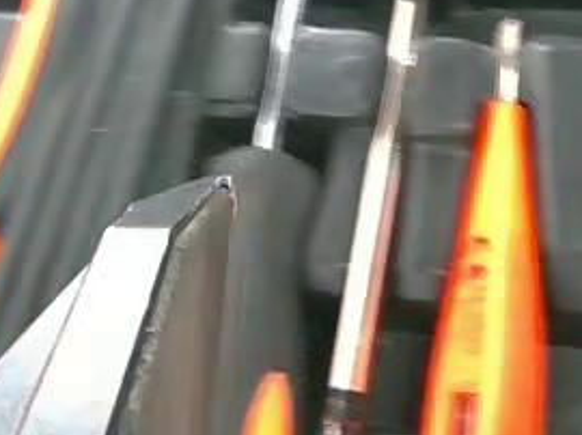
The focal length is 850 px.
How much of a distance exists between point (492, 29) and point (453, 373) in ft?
0.25

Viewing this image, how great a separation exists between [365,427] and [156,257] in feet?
0.15

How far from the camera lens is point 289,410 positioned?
13.4 centimetres

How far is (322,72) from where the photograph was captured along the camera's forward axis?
0.510 feet

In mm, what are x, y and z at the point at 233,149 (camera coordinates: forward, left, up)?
(153, 10, 12)

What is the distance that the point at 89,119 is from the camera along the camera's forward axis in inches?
6.07

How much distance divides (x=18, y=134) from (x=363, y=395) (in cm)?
7.7

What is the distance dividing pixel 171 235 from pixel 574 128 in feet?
0.23

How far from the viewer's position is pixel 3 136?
158 mm

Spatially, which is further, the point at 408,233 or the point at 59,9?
the point at 59,9

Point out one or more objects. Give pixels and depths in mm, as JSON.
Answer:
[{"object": "small slim orange screwdriver", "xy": [479, 356], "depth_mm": 125}]

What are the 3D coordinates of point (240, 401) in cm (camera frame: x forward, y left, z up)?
(13.0, 0.7, -2.7)

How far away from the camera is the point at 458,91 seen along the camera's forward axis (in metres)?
0.15

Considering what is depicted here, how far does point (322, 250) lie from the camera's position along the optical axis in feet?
0.47

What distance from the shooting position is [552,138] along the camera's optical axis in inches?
5.49

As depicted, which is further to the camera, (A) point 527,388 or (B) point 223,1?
(B) point 223,1

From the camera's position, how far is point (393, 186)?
0.481ft
